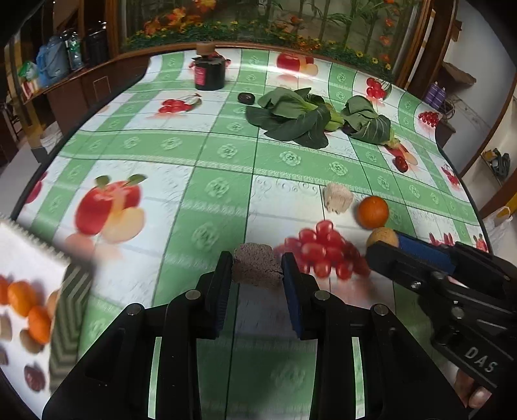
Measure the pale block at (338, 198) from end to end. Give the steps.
Real size ~ 2.8 cm
Edge pixels: (338, 183), (338, 214)
Size in pixels = 214 - 183 = 31 px
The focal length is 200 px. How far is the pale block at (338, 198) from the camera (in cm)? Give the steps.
Depth = focal length * real size / size in pixels = 200 * 2.8 / 31 = 18.1 cm
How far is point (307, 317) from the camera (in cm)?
7.0
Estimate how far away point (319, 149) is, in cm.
23.3
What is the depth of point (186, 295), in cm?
7.6
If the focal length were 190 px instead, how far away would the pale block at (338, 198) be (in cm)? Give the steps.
Depth = focal length * real size / size in pixels = 190 * 2.8 / 31 = 17.2 cm
